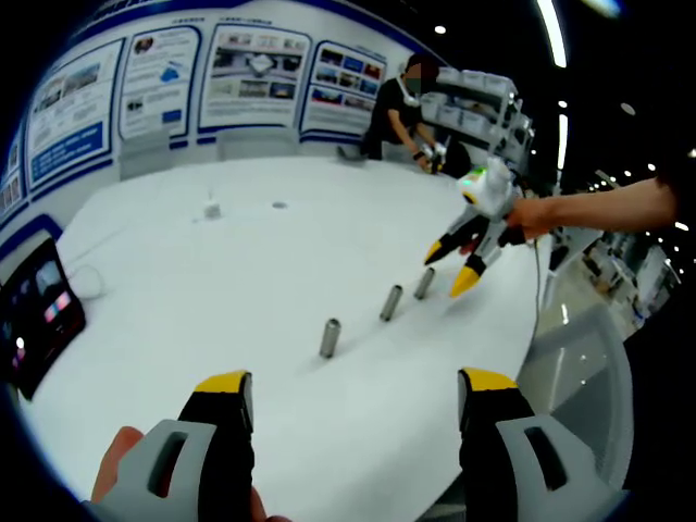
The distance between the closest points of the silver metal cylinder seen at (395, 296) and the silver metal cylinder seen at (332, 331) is 87 mm.
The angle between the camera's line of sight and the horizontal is 34 deg.
